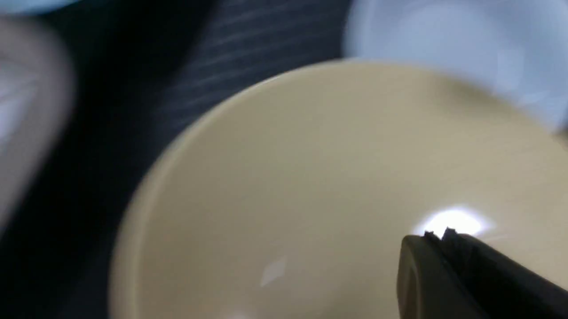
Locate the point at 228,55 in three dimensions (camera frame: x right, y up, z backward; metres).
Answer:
(-0.034, 0.065, -0.238)

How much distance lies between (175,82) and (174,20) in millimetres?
37

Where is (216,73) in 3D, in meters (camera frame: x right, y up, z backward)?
(-0.041, 0.054, -0.237)

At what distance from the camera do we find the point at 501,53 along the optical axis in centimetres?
23.8

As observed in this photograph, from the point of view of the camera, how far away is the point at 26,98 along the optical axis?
0.213 metres

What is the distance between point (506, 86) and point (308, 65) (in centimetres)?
11.9

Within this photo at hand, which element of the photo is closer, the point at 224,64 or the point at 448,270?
the point at 448,270

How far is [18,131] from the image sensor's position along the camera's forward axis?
0.212m

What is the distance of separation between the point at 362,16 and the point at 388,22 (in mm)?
17

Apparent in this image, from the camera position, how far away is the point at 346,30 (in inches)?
9.70

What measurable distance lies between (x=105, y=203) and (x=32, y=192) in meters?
0.039

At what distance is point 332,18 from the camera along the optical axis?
24.6 centimetres

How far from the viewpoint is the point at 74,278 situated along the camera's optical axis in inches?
8.87

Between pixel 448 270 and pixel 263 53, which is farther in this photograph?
pixel 263 53

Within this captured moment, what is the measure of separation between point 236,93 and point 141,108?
0.181ft

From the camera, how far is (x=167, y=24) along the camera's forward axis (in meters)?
0.235

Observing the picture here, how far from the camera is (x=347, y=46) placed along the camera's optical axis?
24.6 cm

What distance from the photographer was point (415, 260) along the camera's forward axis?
105 millimetres

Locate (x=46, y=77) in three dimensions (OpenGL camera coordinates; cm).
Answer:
(-12.8, 4.7, -21.6)

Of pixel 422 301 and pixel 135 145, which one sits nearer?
pixel 422 301

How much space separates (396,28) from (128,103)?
16.7 cm
